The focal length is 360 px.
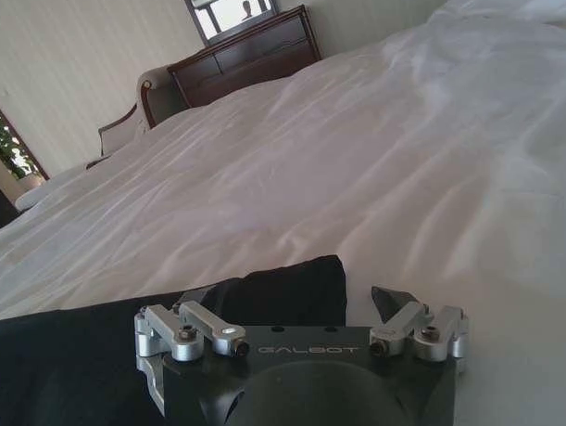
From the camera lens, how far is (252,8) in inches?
117.55

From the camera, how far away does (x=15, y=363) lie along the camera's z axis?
270mm

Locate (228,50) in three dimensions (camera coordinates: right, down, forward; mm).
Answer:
(-417, -1234, 2736)

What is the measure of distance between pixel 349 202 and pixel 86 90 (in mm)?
3932

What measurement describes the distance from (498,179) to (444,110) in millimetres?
174

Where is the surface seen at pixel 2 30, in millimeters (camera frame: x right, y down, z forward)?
(-2618, -1704, 3314)

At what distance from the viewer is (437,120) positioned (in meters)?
0.392

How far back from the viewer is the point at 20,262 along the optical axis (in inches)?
20.28

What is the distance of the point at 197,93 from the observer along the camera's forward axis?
2918 mm

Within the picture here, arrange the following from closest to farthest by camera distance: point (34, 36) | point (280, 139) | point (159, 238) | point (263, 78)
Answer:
point (159, 238) < point (280, 139) < point (263, 78) < point (34, 36)

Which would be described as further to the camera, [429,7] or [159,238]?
[429,7]

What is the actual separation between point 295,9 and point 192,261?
2692 mm

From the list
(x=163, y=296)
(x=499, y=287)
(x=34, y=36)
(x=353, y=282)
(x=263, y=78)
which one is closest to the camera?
(x=499, y=287)

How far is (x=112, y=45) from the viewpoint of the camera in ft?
10.727

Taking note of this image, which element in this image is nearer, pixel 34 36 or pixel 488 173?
pixel 488 173

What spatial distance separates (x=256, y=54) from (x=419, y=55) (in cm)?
233.2

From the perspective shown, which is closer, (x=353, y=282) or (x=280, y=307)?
(x=280, y=307)

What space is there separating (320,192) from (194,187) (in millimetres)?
208

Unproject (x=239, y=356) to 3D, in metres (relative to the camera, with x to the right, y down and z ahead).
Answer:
(-0.015, 0.051, 0.127)

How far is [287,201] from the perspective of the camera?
1.195 feet

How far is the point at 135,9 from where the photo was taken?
3.108 metres

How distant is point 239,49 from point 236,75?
191mm

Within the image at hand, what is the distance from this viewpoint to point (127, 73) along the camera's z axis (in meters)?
3.381
